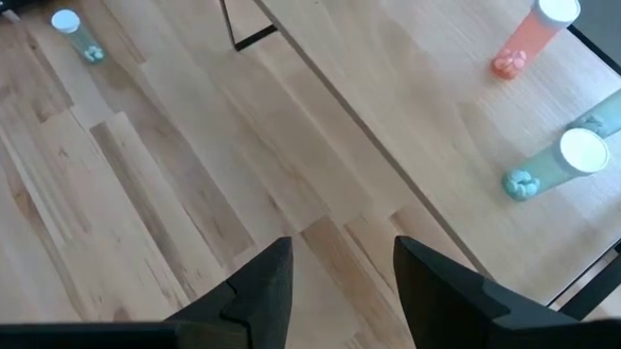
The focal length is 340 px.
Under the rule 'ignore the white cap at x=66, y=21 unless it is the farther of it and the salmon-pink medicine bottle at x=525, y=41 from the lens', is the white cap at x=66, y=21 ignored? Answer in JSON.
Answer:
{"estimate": "no"}
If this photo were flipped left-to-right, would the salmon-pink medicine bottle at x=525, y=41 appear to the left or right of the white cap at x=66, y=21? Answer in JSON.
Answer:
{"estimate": "left"}
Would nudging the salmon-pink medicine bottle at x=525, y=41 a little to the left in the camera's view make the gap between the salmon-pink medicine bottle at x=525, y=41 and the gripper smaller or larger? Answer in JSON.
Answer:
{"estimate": "smaller"}
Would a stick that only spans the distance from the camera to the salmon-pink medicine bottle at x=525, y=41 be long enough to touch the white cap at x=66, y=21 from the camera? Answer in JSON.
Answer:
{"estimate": "no"}
